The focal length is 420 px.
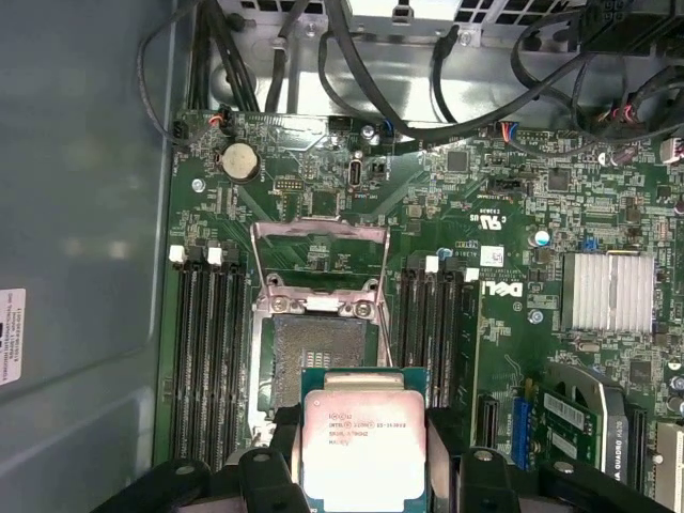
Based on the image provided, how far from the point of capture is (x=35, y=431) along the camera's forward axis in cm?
14.9

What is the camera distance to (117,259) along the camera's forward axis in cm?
19.6

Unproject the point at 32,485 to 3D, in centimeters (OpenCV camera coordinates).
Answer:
(-11.1, 8.0, 15.0)

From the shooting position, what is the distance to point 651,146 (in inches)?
9.50

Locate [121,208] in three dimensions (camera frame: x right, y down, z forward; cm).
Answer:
(-10.4, -2.5, 19.7)

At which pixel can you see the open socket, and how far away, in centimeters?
(315,346), 23.7 centimeters

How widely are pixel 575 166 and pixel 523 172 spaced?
0.032m

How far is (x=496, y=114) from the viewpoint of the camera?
0.762ft

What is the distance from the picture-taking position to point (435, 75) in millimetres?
248

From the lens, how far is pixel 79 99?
0.161 m

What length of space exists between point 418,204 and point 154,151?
0.486ft

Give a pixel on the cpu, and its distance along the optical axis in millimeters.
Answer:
(363, 442), 143 millimeters

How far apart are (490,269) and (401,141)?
0.089 metres

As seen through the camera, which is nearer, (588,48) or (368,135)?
(588,48)

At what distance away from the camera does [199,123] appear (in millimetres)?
243

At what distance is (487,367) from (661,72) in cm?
18.6

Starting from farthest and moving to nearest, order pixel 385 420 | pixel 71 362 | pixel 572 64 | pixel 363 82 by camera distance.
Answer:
pixel 572 64 → pixel 363 82 → pixel 71 362 → pixel 385 420

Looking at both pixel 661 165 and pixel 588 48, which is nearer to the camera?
pixel 588 48

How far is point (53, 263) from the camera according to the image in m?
0.153
